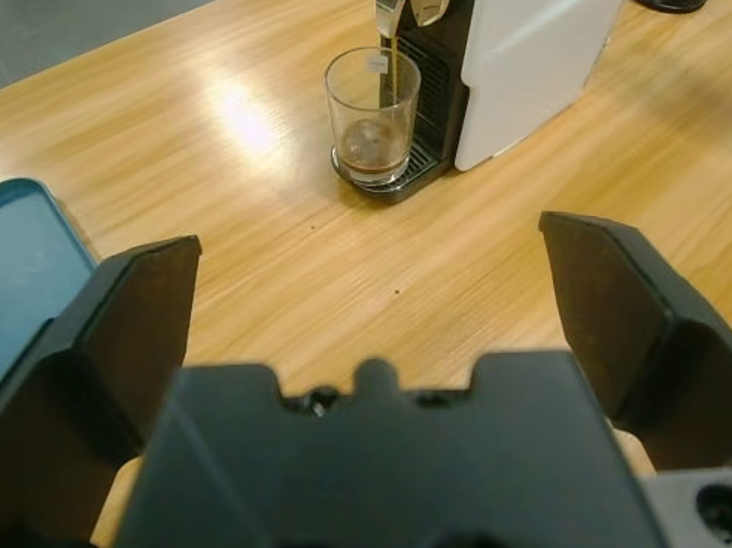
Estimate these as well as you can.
Input: How wide is the coffee at (x=373, y=154) where the fingers would close on it?
(a) 32 millimetres (b) 55 millimetres
Output: b
Input: How much distance separates the camera from the coffee at (x=373, y=154)?
(a) 352 millimetres (b) 625 millimetres
Output: a
